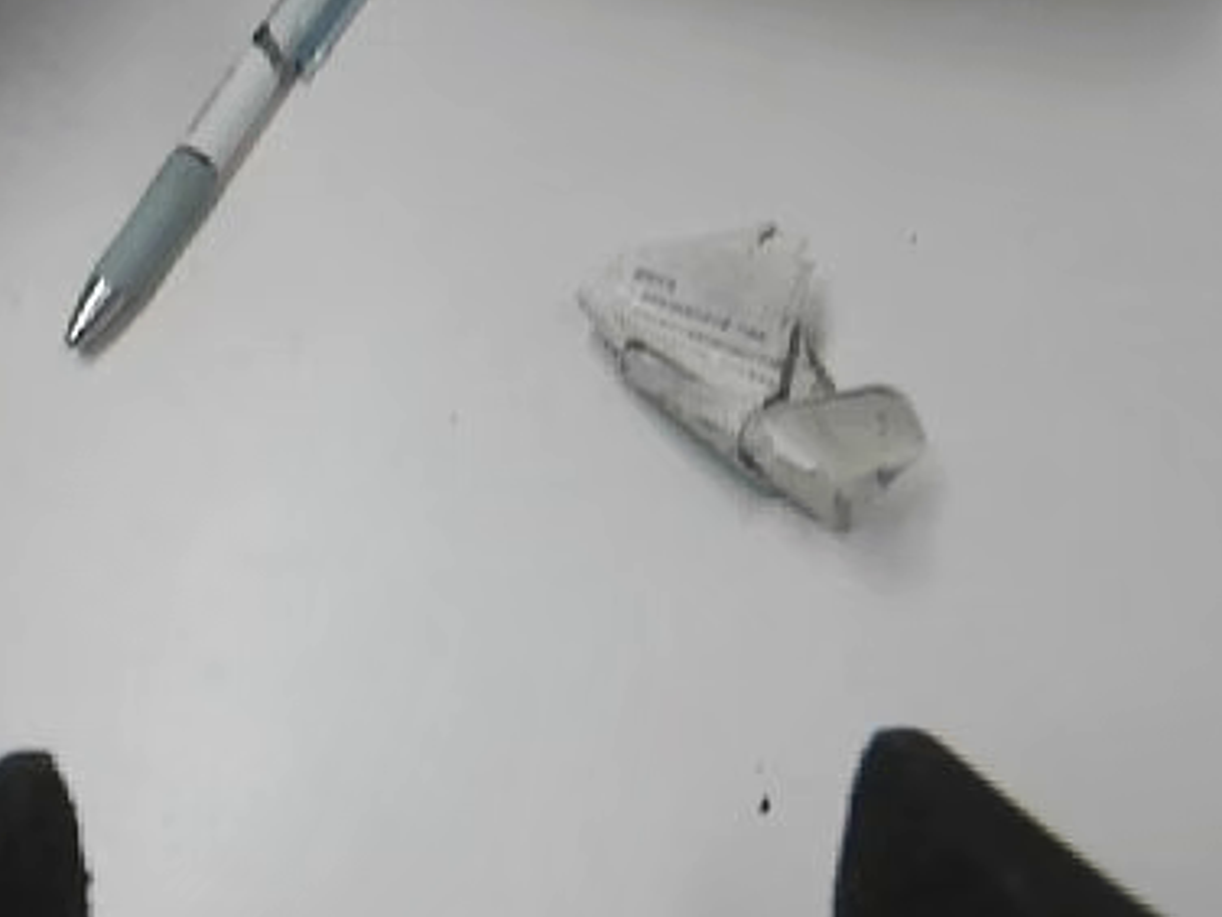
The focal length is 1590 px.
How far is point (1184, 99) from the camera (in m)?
0.374
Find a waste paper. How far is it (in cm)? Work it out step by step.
Pixel: (755, 369)
Edge pixels: (666, 244), (854, 517)
Size in pixels = √((854 − 666)² + (517 − 244)²) = 331 px
Physical size ≈ 7.3 cm
Distance = focal length × physical size ÷ size in pixels = 1590 × 7.3 ÷ 331 = 35.1 cm
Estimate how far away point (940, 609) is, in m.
0.329
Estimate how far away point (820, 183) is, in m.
0.369
